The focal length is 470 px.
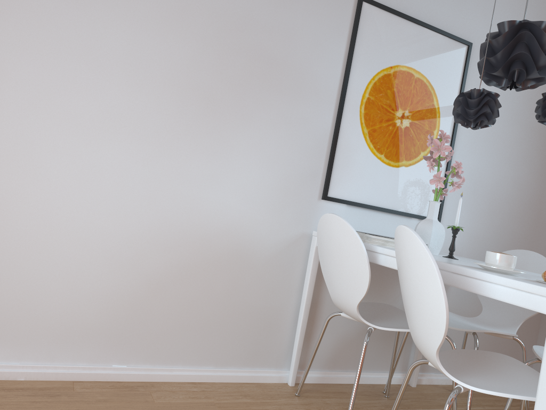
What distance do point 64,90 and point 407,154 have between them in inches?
68.7

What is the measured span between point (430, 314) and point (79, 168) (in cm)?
142

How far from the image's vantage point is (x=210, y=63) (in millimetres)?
2113

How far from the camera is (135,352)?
2059 mm

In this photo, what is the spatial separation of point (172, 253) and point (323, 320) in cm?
89

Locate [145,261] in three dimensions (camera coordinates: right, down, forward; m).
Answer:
(-0.49, 0.27, 2.05)

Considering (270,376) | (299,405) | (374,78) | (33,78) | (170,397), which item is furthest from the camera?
(374,78)

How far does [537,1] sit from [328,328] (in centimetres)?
239

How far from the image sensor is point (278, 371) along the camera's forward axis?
2343mm

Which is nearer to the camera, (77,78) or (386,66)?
(77,78)

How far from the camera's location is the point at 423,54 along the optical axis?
259 centimetres

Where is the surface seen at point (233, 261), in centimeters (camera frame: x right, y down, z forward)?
(-12, 29, 222)

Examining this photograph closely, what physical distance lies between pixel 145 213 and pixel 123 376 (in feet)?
2.30

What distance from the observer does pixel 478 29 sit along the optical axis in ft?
9.03

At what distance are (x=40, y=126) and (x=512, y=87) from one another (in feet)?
6.38

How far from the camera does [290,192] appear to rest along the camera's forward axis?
2319mm

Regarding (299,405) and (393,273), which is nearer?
(299,405)

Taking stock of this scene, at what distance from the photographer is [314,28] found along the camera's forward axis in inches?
91.1

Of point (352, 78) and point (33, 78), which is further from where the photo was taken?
point (352, 78)

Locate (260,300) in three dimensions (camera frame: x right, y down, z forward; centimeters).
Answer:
(1, 49, 229)

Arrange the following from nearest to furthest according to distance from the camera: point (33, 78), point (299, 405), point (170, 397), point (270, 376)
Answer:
point (33, 78)
point (170, 397)
point (299, 405)
point (270, 376)

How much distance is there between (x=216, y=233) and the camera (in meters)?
2.18

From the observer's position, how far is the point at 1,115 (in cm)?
179
